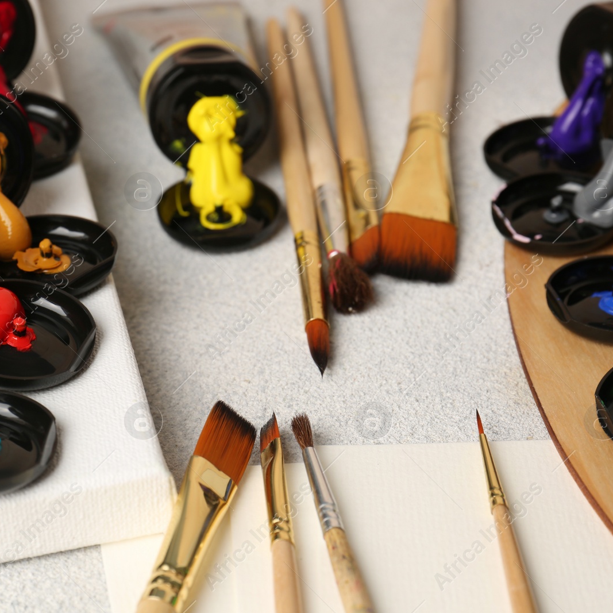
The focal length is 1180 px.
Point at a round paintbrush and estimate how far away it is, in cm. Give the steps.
Position in the image: (299, 196)
Endpoints: (274, 19), (324, 369)
Apparent size = sqrt((324 - 274)**2 + (369 - 19)**2) = 354 px
Real size ~ 10.8 cm
Depth = focal length * real size / apparent size = 1180 * 10.8 / 354 = 36.0 cm
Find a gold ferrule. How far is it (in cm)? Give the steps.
Position in the image: (425, 173)
Endpoints: (422, 218), (428, 113)
Apparent size = sqrt((428 - 422)**2 + (218 - 113)**2) = 105 px
Real size ~ 3.2 cm
Depth = focal length * real size / apparent size = 1180 * 3.2 / 105 = 36.0 cm
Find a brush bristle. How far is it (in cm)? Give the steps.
Position in the image: (226, 441)
Endpoints: (217, 401), (236, 484)
Apparent size = sqrt((236 - 217)**2 + (484 - 401)**2) = 85 px
Real size ~ 2.0 cm
Depth = focal length * real size / apparent size = 1180 * 2.0 / 85 = 27.8 cm
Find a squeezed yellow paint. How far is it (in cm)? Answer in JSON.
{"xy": [3, 208], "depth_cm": 31.8}
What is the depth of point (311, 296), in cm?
32.5
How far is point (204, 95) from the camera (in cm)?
35.6
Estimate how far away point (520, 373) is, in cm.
31.4
